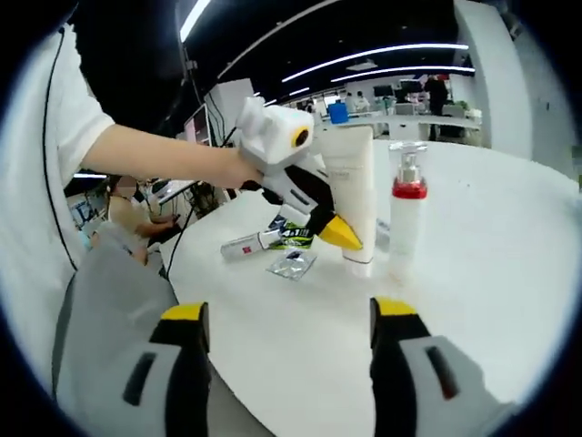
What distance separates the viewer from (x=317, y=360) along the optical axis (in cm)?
15.5

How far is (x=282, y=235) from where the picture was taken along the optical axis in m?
0.377

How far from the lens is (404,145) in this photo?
0.148 metres

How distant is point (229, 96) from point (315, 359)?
5122 millimetres

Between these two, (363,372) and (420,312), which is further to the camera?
(420,312)

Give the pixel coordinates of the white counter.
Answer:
(472, 273)

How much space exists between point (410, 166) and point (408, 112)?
12.719 feet

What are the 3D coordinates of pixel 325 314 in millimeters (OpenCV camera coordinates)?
(42, 116, 204)

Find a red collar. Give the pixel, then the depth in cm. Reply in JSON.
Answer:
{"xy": [409, 190], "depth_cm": 15.0}

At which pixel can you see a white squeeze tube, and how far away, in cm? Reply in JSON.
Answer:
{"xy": [356, 196], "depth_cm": 17.6}

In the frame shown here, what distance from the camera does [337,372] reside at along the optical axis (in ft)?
0.445

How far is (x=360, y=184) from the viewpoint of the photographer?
0.168 metres

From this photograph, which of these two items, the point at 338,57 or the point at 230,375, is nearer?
the point at 230,375

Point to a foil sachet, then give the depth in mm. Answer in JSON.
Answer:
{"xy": [291, 263], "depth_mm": 302}

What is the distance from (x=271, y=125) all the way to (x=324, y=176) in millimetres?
93

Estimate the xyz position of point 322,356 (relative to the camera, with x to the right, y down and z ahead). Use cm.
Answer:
(3.4, 14.4, 15.7)

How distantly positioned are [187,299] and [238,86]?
17.171ft

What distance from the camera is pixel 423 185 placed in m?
0.145

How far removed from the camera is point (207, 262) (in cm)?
36.7

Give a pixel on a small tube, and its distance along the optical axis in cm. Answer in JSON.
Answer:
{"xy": [264, 241], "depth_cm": 34.4}

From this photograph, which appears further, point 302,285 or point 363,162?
point 302,285

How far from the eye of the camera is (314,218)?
0.200m
